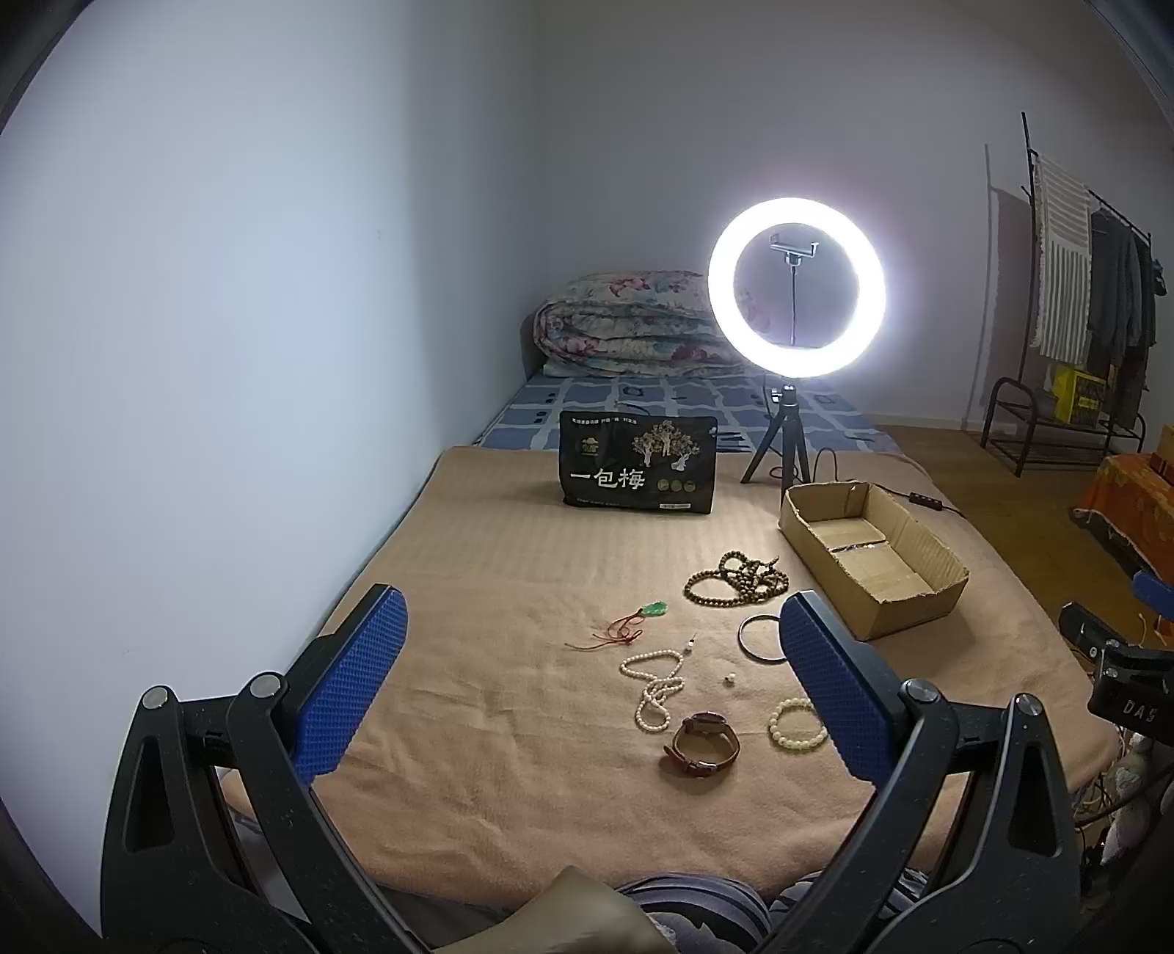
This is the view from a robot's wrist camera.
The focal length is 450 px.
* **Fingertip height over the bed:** 282 millimeters
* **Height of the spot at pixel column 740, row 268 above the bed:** 365 millimeters
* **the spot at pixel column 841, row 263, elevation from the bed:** 390 millimeters
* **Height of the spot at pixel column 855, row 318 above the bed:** 312 millimeters
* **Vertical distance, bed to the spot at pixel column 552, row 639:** 0 millimeters
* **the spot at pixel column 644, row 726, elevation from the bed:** 0 millimeters
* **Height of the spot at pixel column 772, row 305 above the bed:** 316 millimeters
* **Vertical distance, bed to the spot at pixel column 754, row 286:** 340 millimeters
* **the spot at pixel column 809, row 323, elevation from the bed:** 295 millimeters
